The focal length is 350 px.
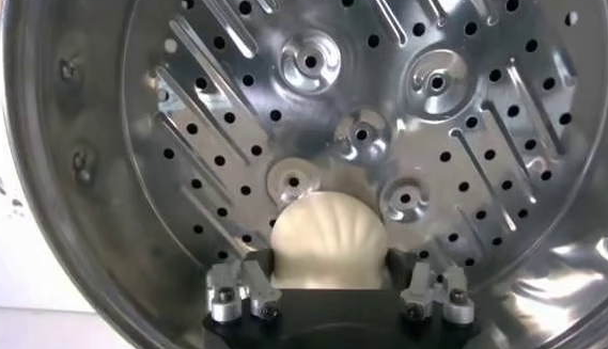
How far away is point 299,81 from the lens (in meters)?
0.197

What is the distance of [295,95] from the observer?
0.655 feet

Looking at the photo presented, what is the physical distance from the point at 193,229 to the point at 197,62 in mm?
108

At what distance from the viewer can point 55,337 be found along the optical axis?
0.418m

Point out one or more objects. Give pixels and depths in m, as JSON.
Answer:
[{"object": "pale cream bun", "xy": [327, 240], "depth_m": 0.219}, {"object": "shiny perforated steel steamer", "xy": [481, 146], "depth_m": 0.206}]

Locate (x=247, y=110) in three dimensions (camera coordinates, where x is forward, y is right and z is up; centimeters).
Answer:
(20.4, -3.3, 3.7)

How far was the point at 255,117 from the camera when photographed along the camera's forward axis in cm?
20.6

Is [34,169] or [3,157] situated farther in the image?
[3,157]

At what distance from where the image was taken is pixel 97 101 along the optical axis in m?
0.181

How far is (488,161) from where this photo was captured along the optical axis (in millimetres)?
209

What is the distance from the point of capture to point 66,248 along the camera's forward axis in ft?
0.516

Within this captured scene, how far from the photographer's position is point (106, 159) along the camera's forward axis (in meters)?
0.191

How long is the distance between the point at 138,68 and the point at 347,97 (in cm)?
11.7

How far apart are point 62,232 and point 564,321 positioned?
25.5 centimetres

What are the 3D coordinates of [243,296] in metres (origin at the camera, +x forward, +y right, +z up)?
(0.157, -0.027, -0.054)

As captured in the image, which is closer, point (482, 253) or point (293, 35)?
point (293, 35)

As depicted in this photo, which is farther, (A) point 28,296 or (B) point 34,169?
(A) point 28,296
